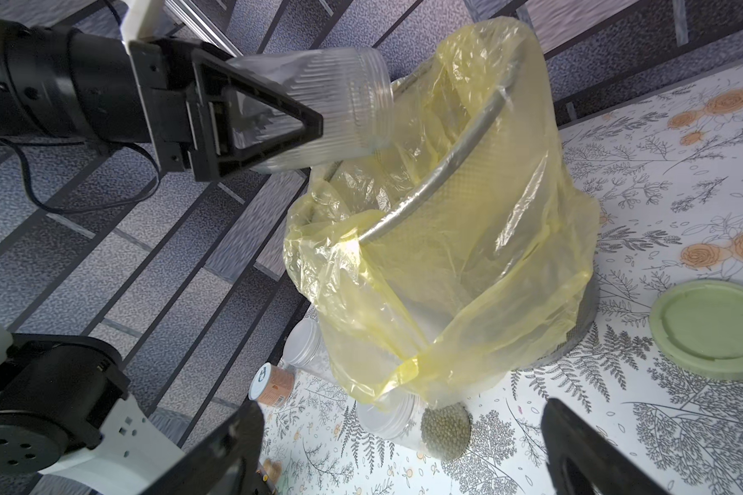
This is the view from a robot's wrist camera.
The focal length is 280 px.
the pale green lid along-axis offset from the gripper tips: 12.7 cm
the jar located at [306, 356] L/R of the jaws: Left
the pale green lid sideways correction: 27.0 cm to the right
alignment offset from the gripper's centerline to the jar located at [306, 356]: 11.2 cm to the left, 16.4 cm down
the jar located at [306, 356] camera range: 33.7 cm
